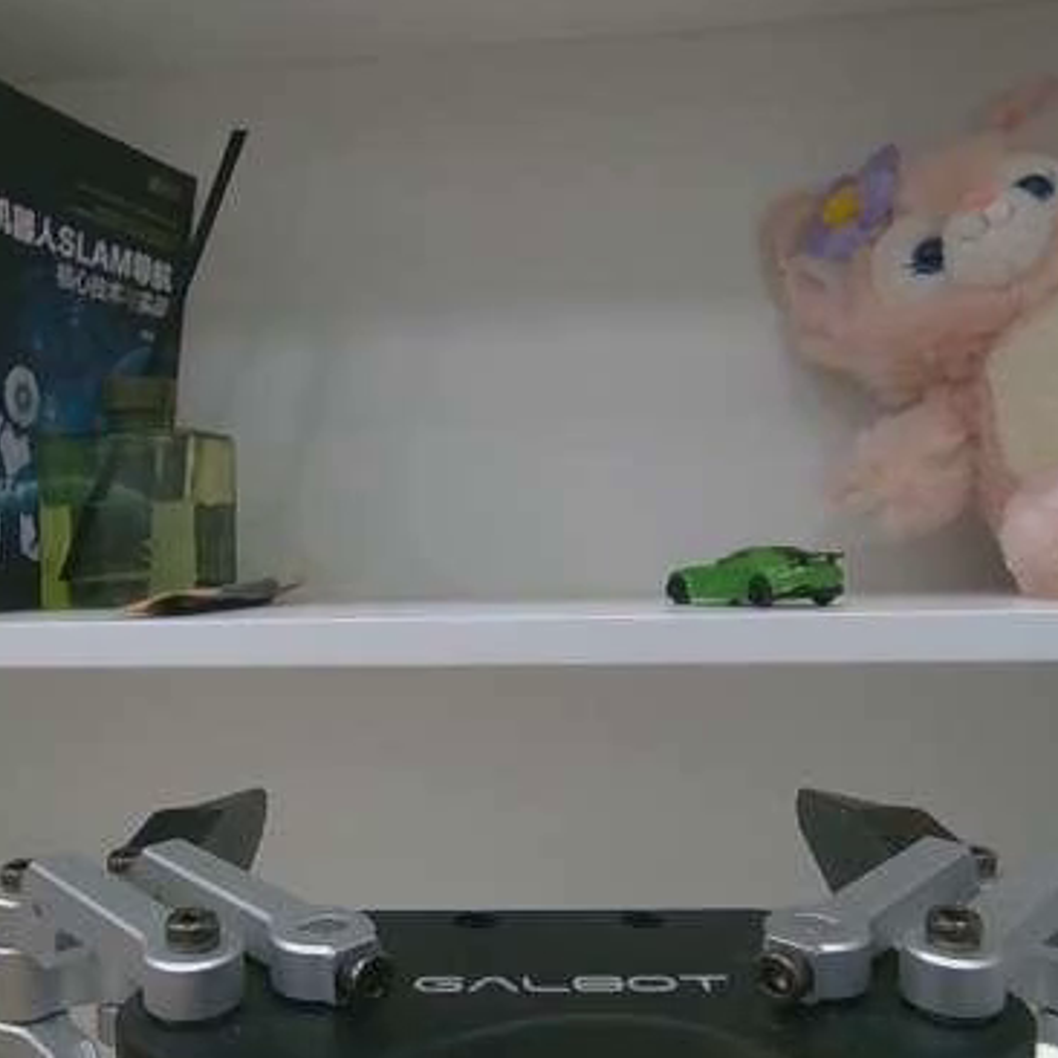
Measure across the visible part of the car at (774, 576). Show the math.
Actual size ≈ 7.6 cm
Edge pixels: (669, 576), (842, 576)
Size in the image = 842 − 669 = 173 px
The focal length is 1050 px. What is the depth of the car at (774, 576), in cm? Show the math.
Distance = focal length × actual size / size in the image = 1050 × 7.6 / 173 = 46.1 cm
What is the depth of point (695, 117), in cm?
62.9
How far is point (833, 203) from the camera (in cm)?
58.4
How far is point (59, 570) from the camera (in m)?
0.57
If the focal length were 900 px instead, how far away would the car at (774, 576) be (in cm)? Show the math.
Distance = focal length × actual size / size in the image = 900 × 7.6 / 173 = 39.5 cm
